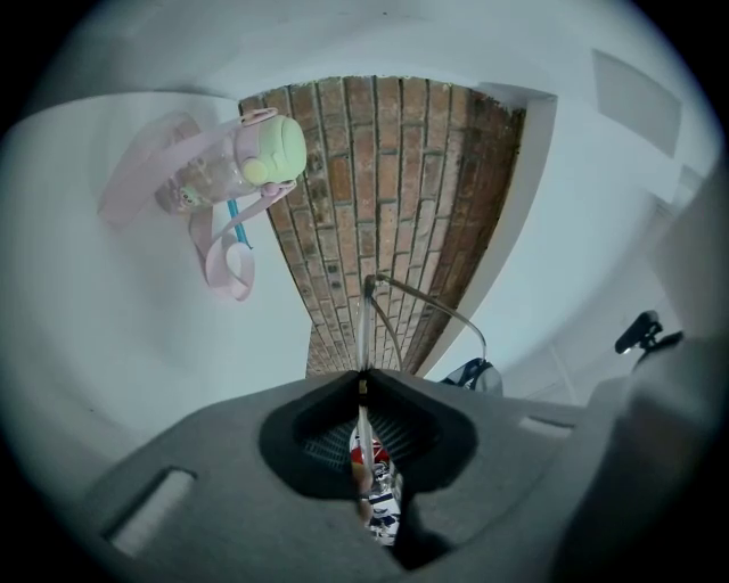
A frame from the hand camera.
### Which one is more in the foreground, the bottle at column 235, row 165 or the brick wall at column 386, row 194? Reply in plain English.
The nearer one is the bottle.

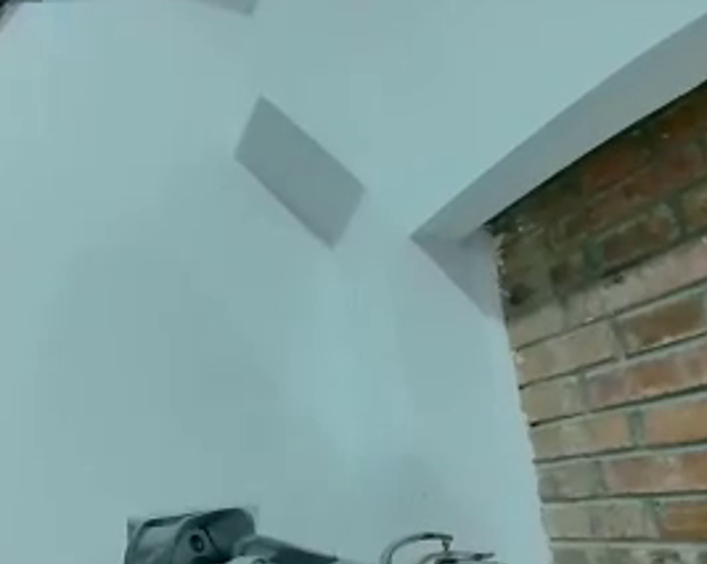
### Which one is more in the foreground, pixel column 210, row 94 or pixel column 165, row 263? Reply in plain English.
The nearer one is pixel column 165, row 263.

